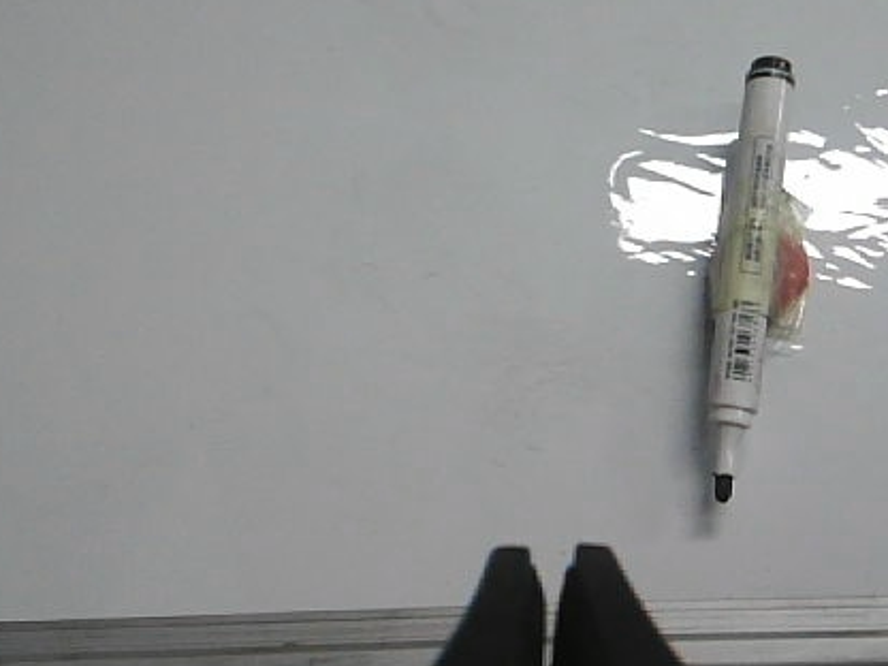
(1) What's the straight-line gap from fingertip to the marker? Report lengths in cm. Just the number.
Solution: 20.8
